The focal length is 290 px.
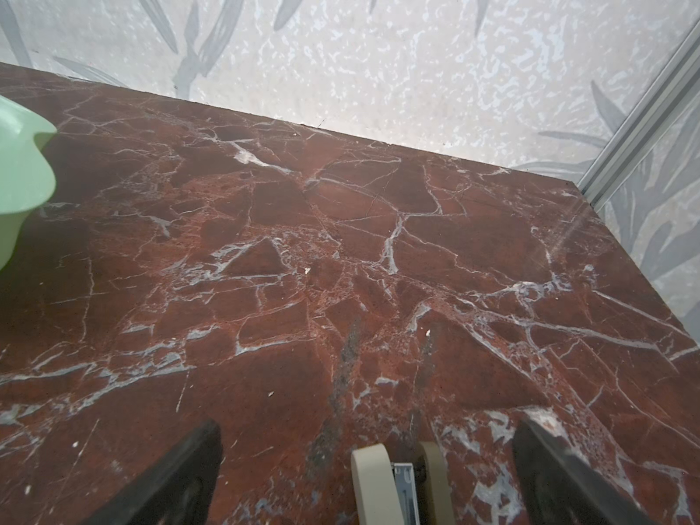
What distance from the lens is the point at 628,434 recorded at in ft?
0.60

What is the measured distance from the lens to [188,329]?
0.627ft

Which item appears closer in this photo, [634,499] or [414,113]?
[634,499]

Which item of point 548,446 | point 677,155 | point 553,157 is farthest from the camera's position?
point 553,157

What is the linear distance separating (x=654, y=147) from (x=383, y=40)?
36.7 centimetres

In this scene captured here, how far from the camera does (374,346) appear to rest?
200 mm

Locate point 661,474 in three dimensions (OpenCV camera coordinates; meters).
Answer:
(0.190, 0.121, 0.170)

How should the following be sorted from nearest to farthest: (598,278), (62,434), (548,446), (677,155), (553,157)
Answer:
(548,446) → (62,434) → (598,278) → (677,155) → (553,157)

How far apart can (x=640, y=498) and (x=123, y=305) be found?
0.33 metres

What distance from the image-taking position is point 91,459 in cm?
14.3

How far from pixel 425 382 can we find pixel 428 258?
110 mm

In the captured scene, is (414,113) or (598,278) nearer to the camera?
(598,278)

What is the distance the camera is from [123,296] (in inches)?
7.86

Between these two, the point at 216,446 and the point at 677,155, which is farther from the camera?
the point at 677,155

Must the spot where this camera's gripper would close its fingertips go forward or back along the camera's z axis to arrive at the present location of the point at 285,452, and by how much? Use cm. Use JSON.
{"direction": "forward", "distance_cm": 6.0}

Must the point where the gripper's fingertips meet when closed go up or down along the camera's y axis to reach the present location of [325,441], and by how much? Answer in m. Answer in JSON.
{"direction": "down", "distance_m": 0.039}

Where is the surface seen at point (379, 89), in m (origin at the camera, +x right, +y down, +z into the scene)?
(0.040, -0.216, 0.393)

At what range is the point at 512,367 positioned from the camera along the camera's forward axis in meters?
0.20

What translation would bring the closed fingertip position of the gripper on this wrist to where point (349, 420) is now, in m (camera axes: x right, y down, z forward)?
(-0.004, 0.033, 0.074)

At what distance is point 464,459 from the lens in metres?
0.16

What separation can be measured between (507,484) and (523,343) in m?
0.10

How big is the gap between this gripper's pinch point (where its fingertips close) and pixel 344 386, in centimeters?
8.8

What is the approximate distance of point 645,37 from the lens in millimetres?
327

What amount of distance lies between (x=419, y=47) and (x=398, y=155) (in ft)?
0.40

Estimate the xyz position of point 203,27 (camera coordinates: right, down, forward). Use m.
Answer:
(-0.178, -0.269, 0.373)

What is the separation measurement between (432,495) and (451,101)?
1.350ft

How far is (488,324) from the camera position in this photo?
22.6 cm
